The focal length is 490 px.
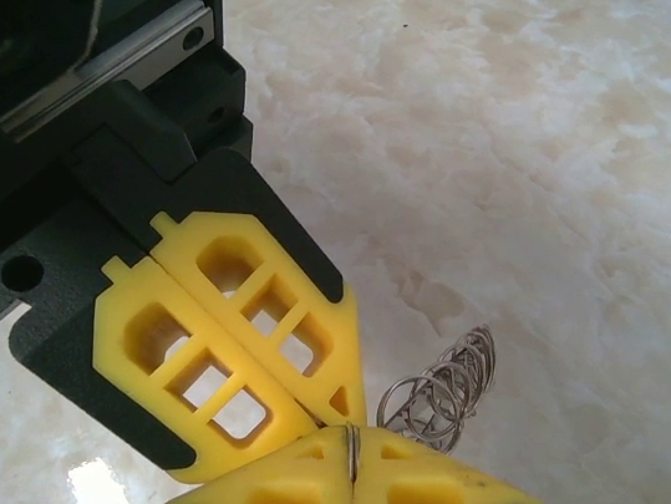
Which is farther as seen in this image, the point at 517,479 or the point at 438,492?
the point at 517,479

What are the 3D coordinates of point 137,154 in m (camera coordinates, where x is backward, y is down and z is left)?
(-0.091, -0.018, 0.036)

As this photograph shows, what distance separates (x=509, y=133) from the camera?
1.161 feet

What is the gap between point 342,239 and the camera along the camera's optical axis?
0.32 metres

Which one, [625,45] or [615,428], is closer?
[615,428]

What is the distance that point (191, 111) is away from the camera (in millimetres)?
123

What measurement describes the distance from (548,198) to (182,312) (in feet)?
0.95

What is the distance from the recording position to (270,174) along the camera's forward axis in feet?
1.16

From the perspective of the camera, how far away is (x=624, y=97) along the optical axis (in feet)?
1.19

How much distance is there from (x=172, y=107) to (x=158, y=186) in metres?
0.04

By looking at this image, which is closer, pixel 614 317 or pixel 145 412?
pixel 145 412

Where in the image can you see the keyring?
(446,395)

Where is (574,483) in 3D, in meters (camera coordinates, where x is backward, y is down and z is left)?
(-0.231, 0.114, -0.117)

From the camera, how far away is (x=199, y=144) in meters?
0.14

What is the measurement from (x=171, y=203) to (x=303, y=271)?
29mm

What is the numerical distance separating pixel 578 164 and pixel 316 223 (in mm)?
185

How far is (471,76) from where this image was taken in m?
0.39

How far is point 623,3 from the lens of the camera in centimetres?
42.2
